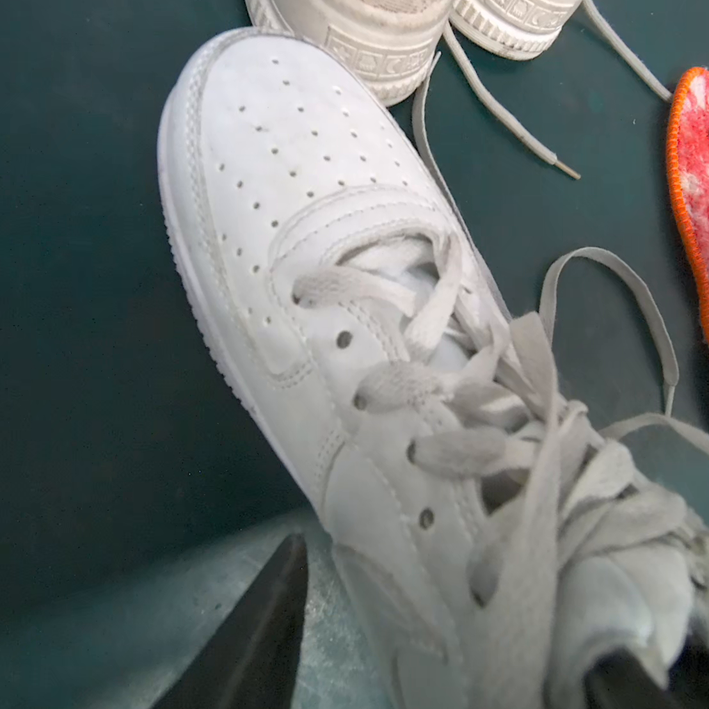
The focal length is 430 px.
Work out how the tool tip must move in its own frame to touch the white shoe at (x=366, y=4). left: 0.017 meters, up: 0.113 meters, forward: 0.113 meters
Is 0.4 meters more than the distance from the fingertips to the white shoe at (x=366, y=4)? yes
